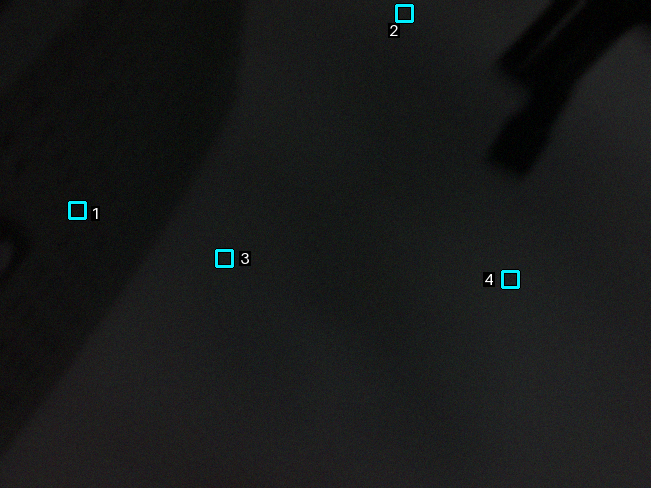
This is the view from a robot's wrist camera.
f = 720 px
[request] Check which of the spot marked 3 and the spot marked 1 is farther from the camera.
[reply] The spot marked 3.
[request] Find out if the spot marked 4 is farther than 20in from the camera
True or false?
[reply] False.
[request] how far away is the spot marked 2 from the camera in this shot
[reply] ~13.3in.
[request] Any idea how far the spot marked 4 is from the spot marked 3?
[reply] ~4.5in.
